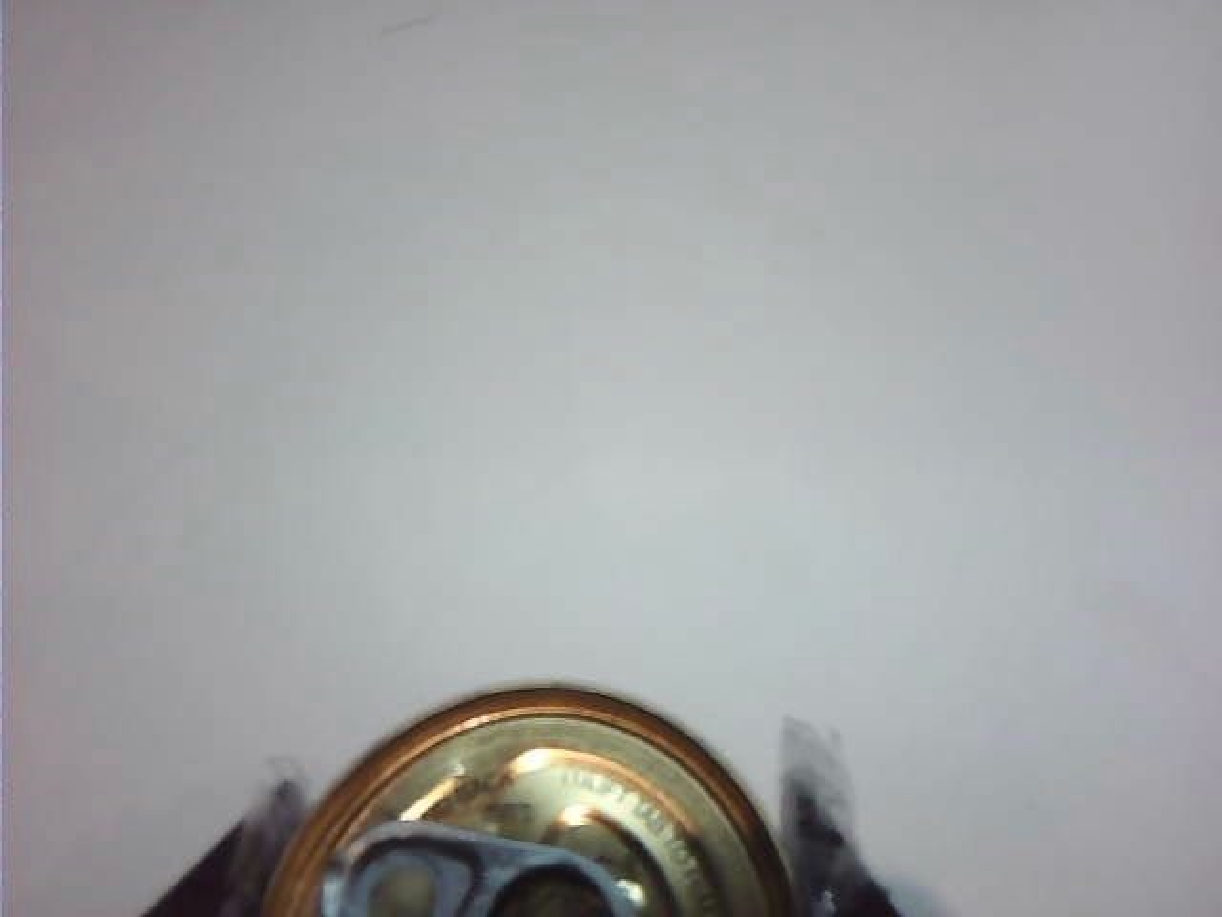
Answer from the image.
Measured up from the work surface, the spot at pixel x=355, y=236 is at 0 mm.
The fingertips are 53 mm off the work surface.
